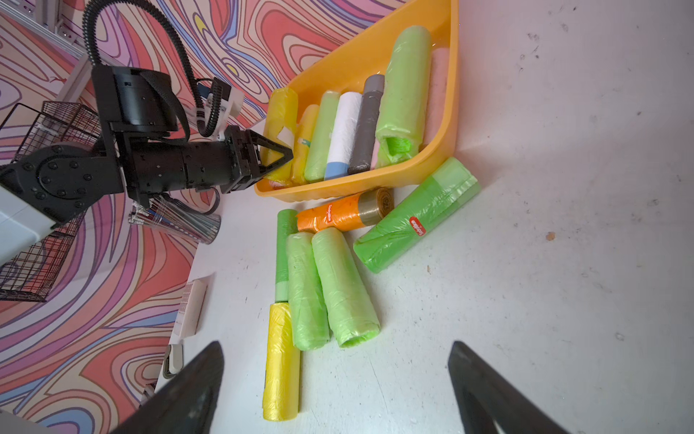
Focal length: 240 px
[request] Is the x-value of the loose yellow roll near (281, 360) larger than that of the labelled green roll near (416, 216) in the image?
A. yes B. no
[reply] B. no
[request] With only the camera's flash lighting them and equally reflective surfaces, which should I tell someone will look brighter, the pale green roll near (322, 134) or the labelled green roll near (416, 216)?
A. the labelled green roll B. the pale green roll
[reply] A. the labelled green roll
